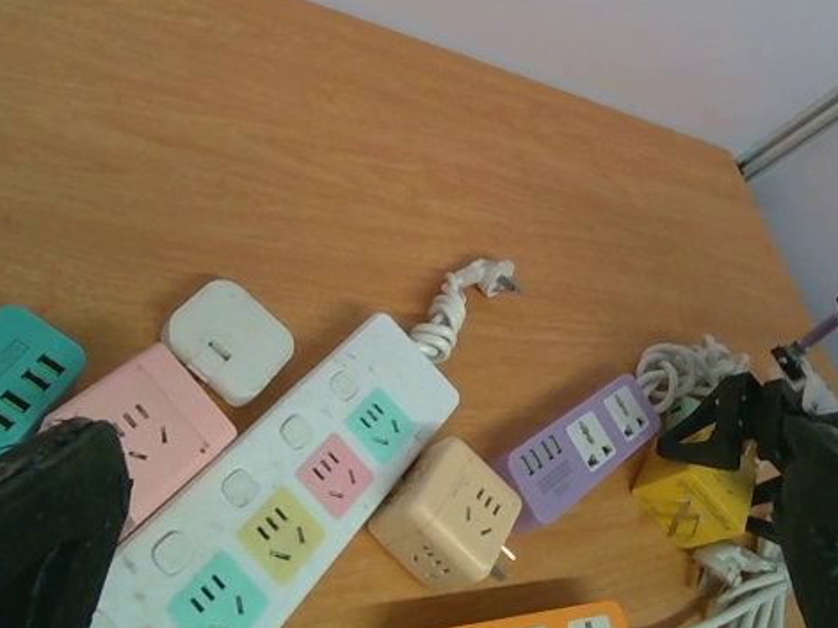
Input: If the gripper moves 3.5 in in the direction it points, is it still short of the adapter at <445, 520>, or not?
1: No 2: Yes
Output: 2
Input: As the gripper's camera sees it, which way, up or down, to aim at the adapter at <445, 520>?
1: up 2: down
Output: 2
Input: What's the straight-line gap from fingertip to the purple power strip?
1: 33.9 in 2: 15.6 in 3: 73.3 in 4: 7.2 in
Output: 2
